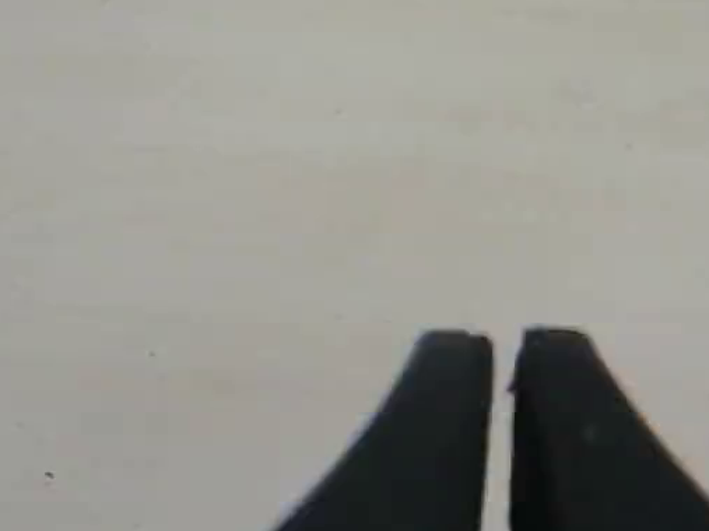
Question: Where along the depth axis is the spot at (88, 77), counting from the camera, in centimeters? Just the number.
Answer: 47.0

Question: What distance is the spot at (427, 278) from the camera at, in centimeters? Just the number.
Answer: 39.6

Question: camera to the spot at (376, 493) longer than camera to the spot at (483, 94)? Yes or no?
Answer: No

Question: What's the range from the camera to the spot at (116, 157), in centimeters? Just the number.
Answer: 43.4

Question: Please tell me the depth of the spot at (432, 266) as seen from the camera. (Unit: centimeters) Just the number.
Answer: 40.0

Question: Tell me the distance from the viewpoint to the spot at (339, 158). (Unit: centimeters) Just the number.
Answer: 44.2

